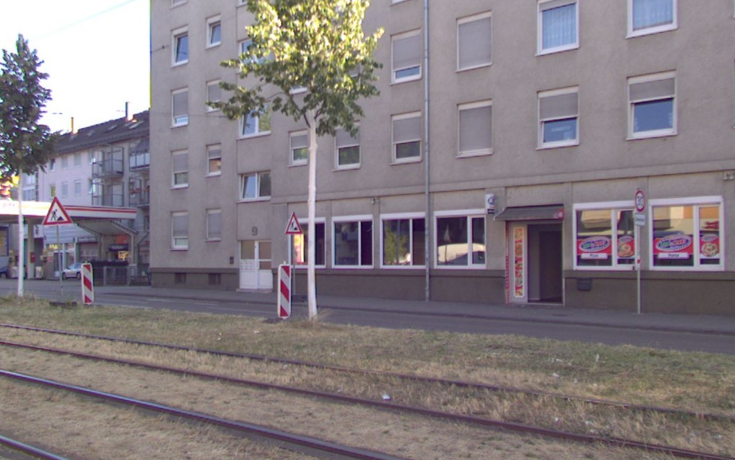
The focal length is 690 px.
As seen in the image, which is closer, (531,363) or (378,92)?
(531,363)

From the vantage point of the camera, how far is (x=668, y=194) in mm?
19137

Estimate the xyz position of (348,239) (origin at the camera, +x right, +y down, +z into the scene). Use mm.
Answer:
(-841, 391, 30015)

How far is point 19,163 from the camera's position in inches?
710

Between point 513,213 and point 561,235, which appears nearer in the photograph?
point 513,213

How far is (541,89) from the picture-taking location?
69.2 feet

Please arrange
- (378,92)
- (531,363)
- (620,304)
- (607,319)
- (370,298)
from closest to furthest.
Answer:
(531,363) → (378,92) → (607,319) → (620,304) → (370,298)

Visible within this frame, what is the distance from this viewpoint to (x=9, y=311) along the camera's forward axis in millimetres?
17239

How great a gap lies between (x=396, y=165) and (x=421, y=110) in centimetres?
196

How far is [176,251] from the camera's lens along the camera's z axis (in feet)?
99.9

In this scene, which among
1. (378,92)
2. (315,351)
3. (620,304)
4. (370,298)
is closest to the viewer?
(315,351)

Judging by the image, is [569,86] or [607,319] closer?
[607,319]

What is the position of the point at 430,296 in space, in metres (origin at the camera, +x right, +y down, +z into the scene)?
(2.03, 2.11, 22.94)

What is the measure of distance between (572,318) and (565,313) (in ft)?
3.39

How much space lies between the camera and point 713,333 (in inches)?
610

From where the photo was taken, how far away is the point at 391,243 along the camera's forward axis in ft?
98.1

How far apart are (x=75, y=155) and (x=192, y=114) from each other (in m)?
38.9

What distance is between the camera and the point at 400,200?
2379cm

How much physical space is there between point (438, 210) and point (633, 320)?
730 centimetres

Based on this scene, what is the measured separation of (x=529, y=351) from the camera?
33.6 ft

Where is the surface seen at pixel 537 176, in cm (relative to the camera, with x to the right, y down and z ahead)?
(495, -153, 2105)

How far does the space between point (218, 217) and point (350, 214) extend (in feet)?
22.8

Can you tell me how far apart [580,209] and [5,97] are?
16.6m
